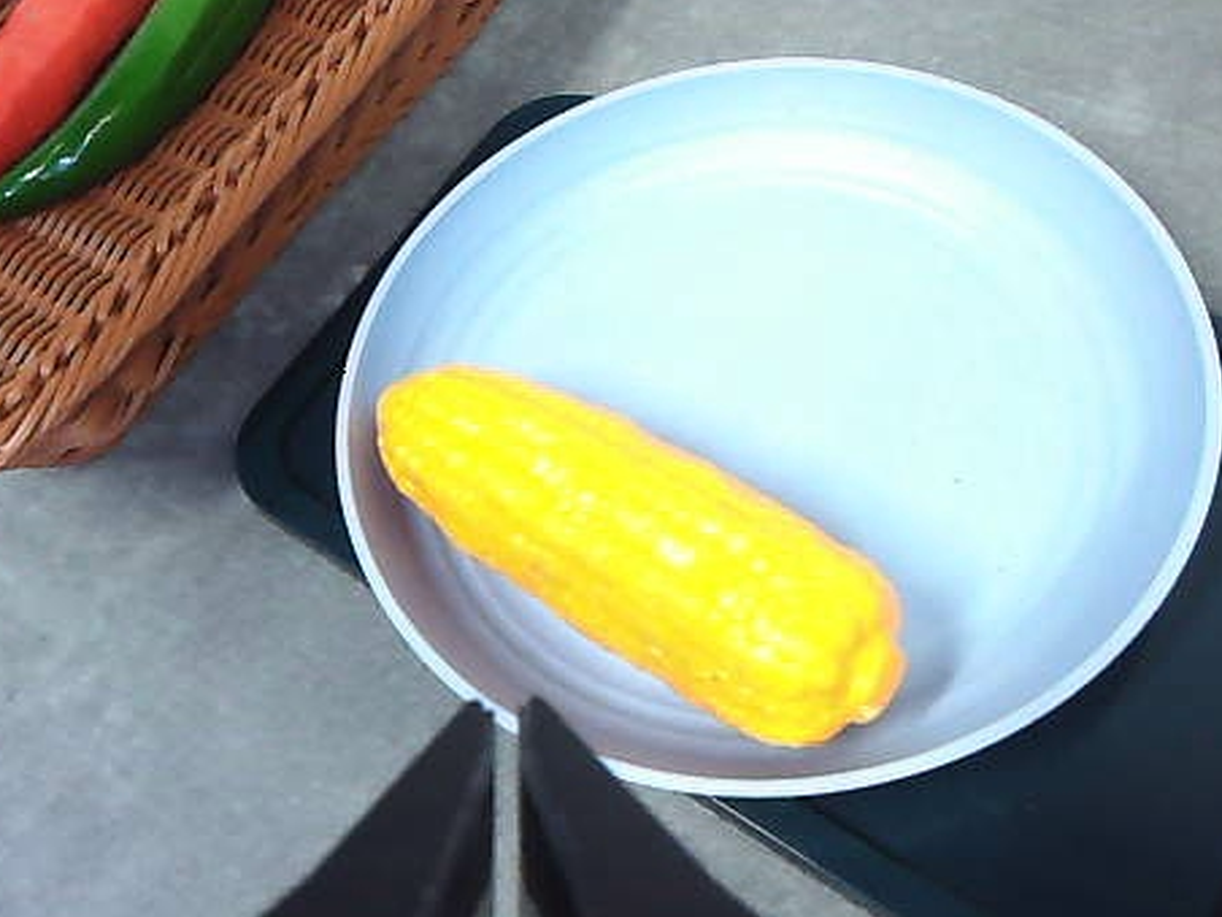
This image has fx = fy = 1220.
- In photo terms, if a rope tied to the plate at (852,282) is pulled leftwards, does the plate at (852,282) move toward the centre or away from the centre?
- Toward the centre
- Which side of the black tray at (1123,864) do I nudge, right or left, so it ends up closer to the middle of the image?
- Right
